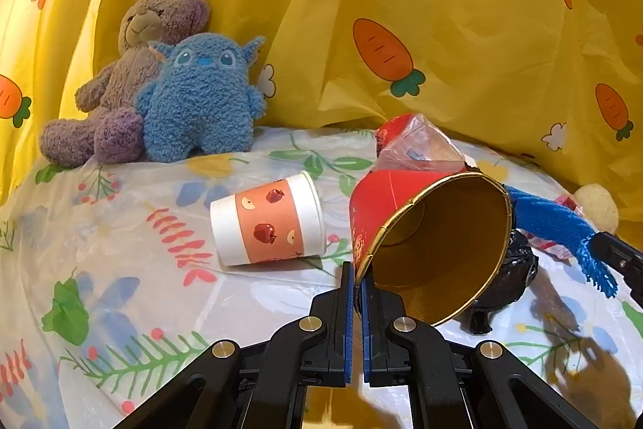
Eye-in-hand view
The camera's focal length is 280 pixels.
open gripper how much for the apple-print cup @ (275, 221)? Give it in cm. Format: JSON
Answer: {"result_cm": 5.7}
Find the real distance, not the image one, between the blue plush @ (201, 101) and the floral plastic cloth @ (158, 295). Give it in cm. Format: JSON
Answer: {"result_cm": 25.8}
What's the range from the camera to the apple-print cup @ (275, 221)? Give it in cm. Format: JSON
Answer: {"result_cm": 19.1}
